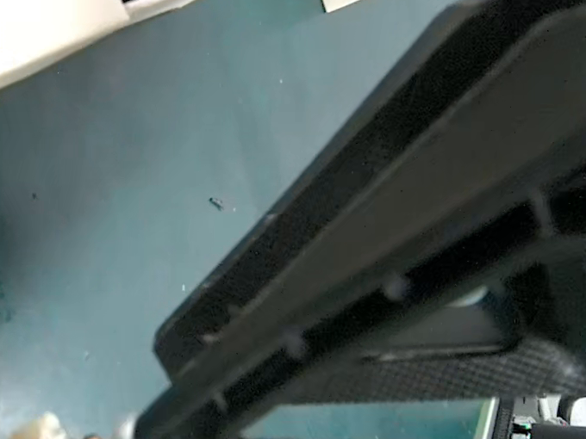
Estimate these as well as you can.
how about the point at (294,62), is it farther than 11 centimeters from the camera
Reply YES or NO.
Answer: YES.
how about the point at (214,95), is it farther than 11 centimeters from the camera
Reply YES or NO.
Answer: YES.
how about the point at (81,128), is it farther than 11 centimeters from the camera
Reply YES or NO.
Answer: YES.
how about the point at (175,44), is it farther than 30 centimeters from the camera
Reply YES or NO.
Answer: NO.
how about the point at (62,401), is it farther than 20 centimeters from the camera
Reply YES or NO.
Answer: NO.
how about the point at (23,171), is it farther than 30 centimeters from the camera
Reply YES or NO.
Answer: NO.
